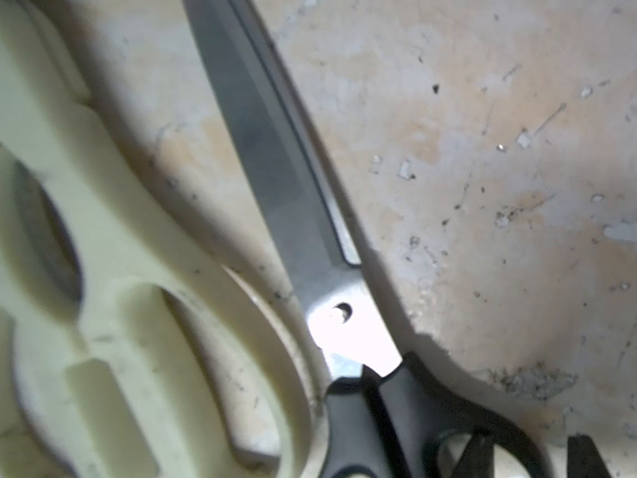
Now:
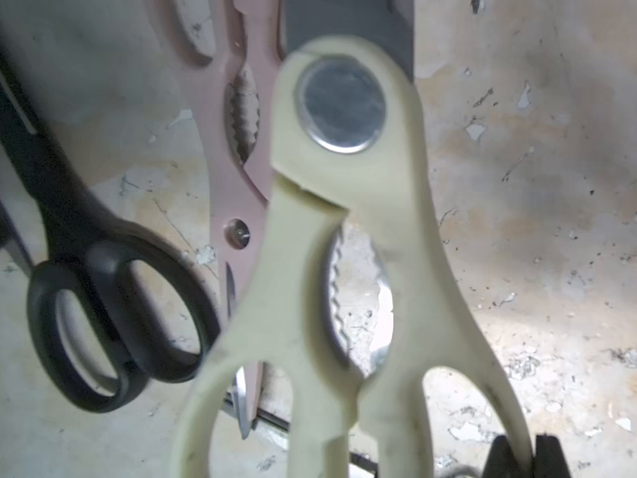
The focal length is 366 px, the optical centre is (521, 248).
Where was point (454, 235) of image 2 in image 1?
[187, 171]
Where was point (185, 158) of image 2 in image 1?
out of view
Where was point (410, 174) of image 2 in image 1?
moved
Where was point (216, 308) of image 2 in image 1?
out of view
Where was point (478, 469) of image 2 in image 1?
out of view
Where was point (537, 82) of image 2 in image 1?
out of view
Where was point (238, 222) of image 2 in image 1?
out of view
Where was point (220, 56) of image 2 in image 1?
out of view
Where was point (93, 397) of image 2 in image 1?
out of view
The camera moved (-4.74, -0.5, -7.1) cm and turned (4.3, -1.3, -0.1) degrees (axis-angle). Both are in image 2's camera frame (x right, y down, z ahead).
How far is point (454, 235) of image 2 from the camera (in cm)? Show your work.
Match in image 1: (187, 171)
Lens distortion: small
Without the rotation = (187, 171) rotated by (-4.3, 1.3, 0.1) degrees = (206, 200)
Disparity in x = 206 − 454 = -248 px
Pixels from centre = 206 − 521 = -315 px
Depth = (focal length × move right − pixels from centre × move ahead) / disparity = (366 × (-4.74) − (-315) × (-7.1)) / (-248) = (-1734.84 − 2236.5) / (-248) = -3971.34 / (-248) = 16.0 cm
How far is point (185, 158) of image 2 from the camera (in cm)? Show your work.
Match in image 1: out of view, so can't triangulate
Depth by eye ≈ 15.3 cm
